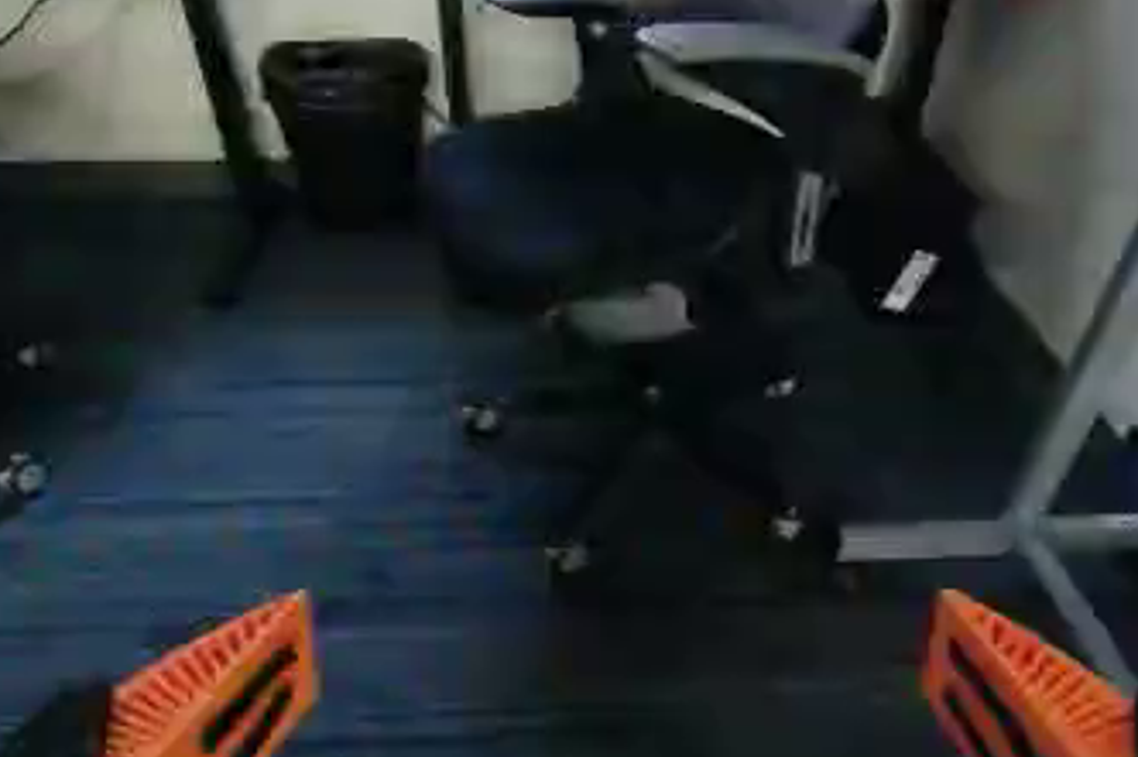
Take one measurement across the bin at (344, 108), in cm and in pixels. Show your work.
Real span ≈ 46.1 cm
Edge pixels: (344, 39), (344, 231)
Apparent span = 231 - 39 = 192 px
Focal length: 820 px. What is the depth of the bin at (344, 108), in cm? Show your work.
Distance from the camera = focal length * real span / apparent span = 820 * 46.1 / 192 = 196.9 cm
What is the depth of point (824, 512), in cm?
139.2
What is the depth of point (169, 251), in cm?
205.1
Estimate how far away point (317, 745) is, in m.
1.073
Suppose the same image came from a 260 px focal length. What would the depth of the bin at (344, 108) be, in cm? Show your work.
Distance from the camera = focal length * real span / apparent span = 260 * 46.1 / 192 = 62.4 cm
